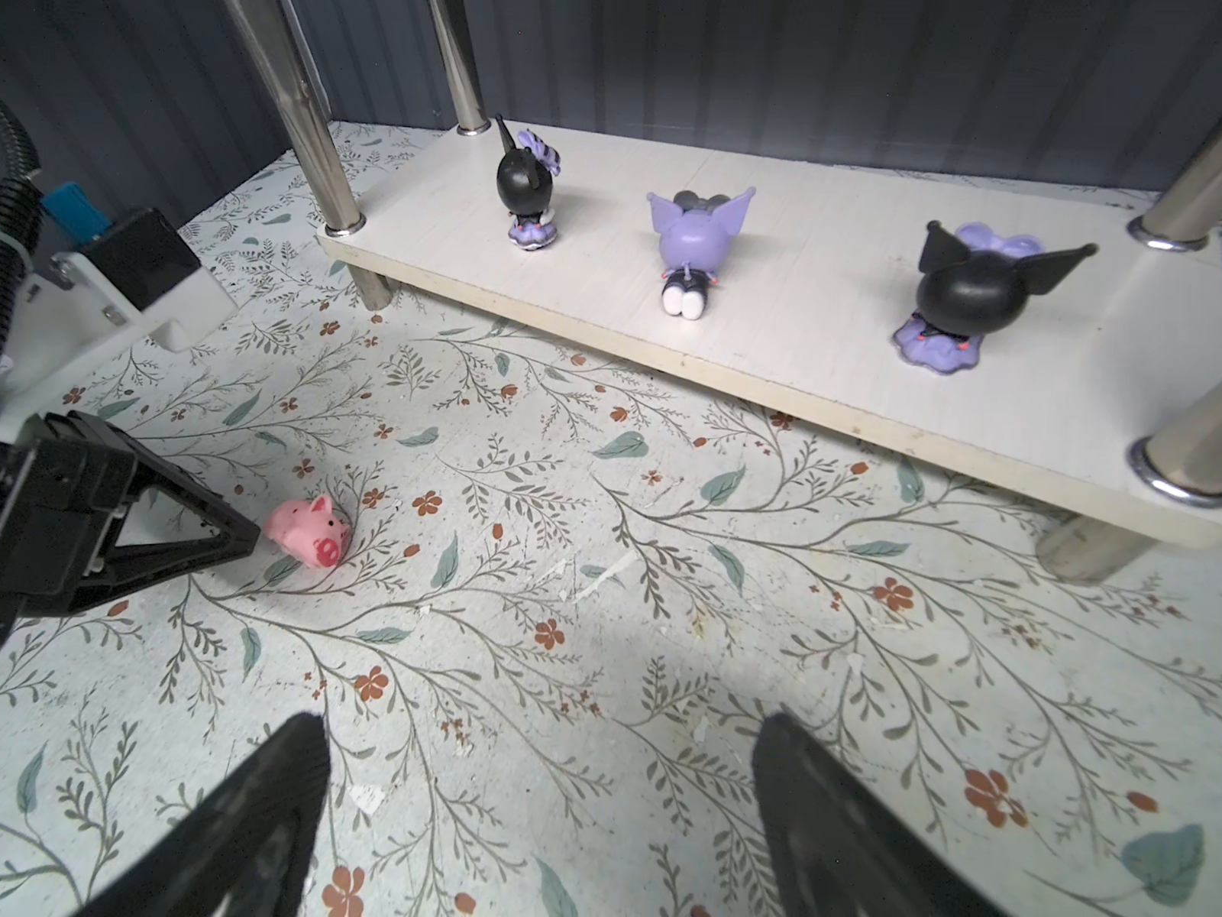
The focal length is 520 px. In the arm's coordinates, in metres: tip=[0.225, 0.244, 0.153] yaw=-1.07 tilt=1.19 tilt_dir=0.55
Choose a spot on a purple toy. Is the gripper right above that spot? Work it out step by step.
Purple toy: pixel (698, 224)
Going straight down, the gripper lands at: (583, 838)
Error right in the image ≈ 0.080 m
Error up in the image ≈ 0.225 m
Image right, in the arm's axes = (cos(yaw), sin(yaw)) = (cos(-1.07), sin(-1.07)) = (0.480, -0.877)
Image up, in the arm's axes = (-sin(yaw), cos(yaw)) = (0.877, 0.480)
Move = error right × image right + error up × image up = 0.080 × (0.480, -0.877) + 0.225 × (0.877, 0.480) = (0.236, 0.038) m
Target = tip + move = (0.225, 0.244) + (0.236, 0.038) = (0.461, 0.282) m
Length of the move = √(0.236² + 0.038²) = 0.239 m
Lined up (within 0.02 m)? 0.239 ≥ 0.02, so no
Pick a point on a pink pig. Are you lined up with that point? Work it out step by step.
Pink pig: pixel (305, 529)
Going straight down, the gripper lands at: (583, 838)
Error right in the image ≈ -0.134 m
Error up in the image ≈ 0.124 m
Image right, in the arm's axes = (cos(yaw), sin(yaw)) = (cos(-1.07), sin(-1.07)) = (0.480, -0.877)
Image up, in the arm's axes = (-sin(yaw), cos(yaw)) = (0.877, 0.480)
Move = error right × image right + error up × image up = -0.134 × (0.480, -0.877) + 0.124 × (0.877, 0.480) = (0.044, 0.177) m
Target = tip + move = (0.225, 0.244) + (0.044, 0.177) = (0.269, 0.421) m
Length of the move = √(0.044² + 0.177²) = 0.182 m
Lined up (within 0.02 m)? 0.182 ≥ 0.02, so no
